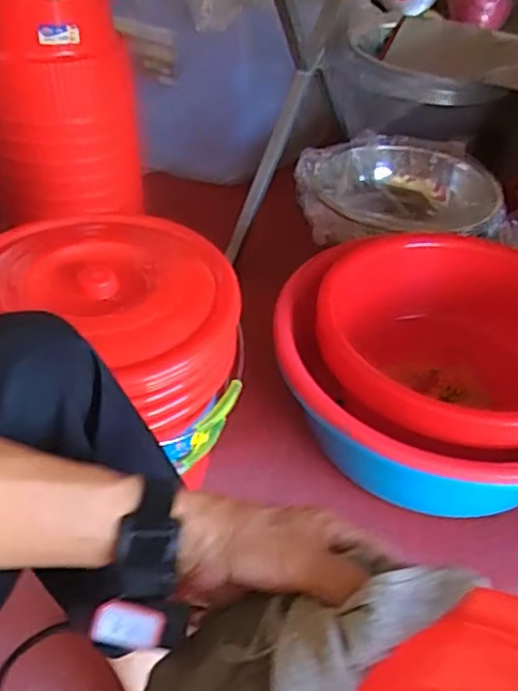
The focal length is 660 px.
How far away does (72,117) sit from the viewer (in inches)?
45.20

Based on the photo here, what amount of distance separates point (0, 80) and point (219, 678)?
1039 millimetres

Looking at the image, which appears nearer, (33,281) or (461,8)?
(33,281)

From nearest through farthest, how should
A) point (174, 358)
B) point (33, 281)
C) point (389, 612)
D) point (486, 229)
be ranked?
point (389, 612), point (174, 358), point (33, 281), point (486, 229)

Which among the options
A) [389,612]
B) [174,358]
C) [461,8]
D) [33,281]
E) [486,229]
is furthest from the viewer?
[461,8]

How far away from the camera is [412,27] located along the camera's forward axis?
1.71 meters

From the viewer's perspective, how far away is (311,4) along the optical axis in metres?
1.42

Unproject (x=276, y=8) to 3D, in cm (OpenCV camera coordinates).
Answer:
(3.3, -63.0, 121.6)

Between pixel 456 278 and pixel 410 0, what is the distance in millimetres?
1871

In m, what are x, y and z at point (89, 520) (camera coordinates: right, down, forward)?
(-0.096, 0.100, 0.383)

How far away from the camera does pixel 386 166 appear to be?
1.45 m

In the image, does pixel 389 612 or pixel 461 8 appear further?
pixel 461 8

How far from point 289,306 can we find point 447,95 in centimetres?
80.3

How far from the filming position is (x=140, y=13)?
143.7cm

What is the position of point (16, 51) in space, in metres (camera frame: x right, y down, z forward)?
(-0.387, -0.470, 1.067)

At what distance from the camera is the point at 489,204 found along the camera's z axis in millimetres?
1286

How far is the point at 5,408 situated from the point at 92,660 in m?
0.43

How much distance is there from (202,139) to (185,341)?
974 mm

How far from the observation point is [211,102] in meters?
1.48

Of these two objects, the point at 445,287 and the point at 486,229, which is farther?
the point at 486,229

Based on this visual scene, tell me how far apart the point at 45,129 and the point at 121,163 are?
0.14 m

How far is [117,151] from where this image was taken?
1.20 metres

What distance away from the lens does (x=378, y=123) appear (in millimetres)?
1555
